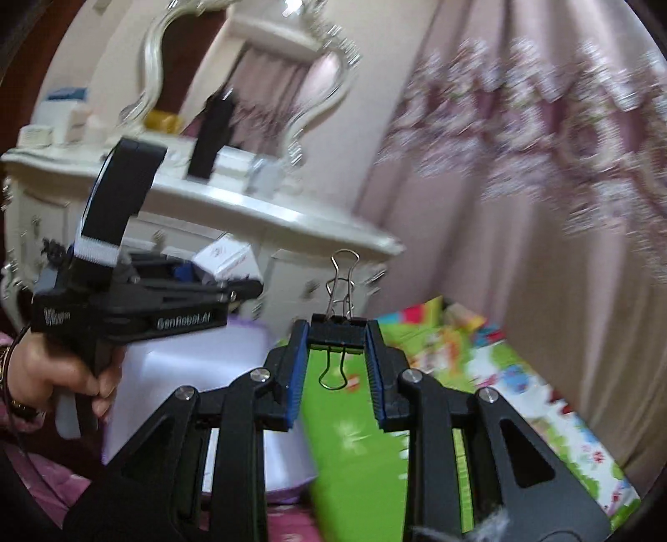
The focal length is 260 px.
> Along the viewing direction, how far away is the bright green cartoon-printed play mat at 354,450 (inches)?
It's 10.6 inches away.
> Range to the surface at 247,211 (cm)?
It's about 47.0 centimeters away.
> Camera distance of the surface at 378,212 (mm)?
963 millimeters.
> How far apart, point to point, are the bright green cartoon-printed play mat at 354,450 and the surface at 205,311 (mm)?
They're about 282 millimeters apart.
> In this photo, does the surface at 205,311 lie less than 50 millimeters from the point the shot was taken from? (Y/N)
N
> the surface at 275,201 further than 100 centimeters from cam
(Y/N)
N
